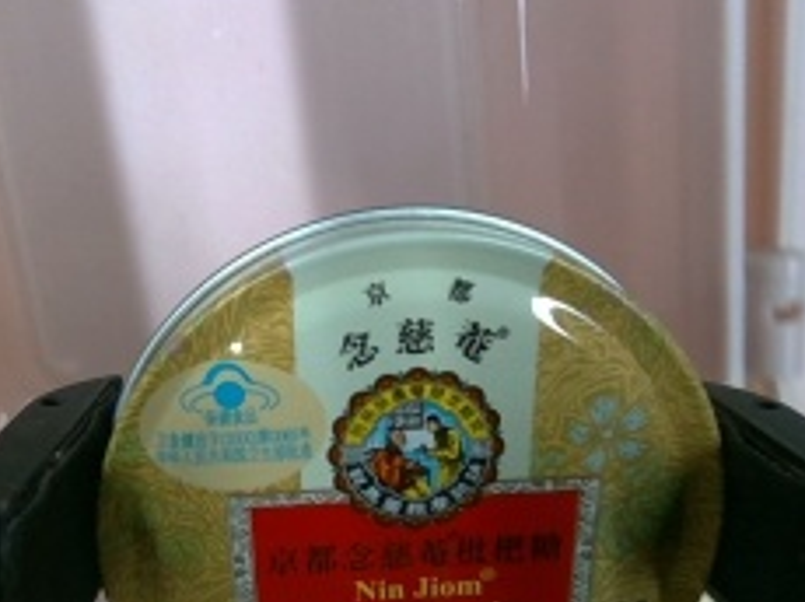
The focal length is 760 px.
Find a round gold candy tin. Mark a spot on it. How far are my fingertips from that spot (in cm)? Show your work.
Where the fingertips would meet: at (387, 432), depth ≈ 11.2 cm
Round gold candy tin: at (407, 526), depth ≈ 7.4 cm
Ahead = object depth - fingertip depth = 7.4 - 11.2 = -3.8 cm
Right of the fingertips ≈ -0.1 cm
Down from the fingertips ≈ 0.6 cm
Total distance = √(ahead² + right² + down²) = √((-3.8)² + (-0.1)² + 0.6²) = 3.8 cm
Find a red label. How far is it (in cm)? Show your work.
Pixel: (467, 575)
Opposite edges: (254, 572), (576, 559)
Span in pixels = √((576 - 254)² + (572 - 559)²) = 322 px
Real span ≈ 3.2 cm
Distance = focal length × real span / span in pixels = 760 × 3.2 / 322 = 7.6 cm
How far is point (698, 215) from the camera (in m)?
0.241
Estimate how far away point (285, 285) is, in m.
0.067
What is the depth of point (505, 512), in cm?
7.4
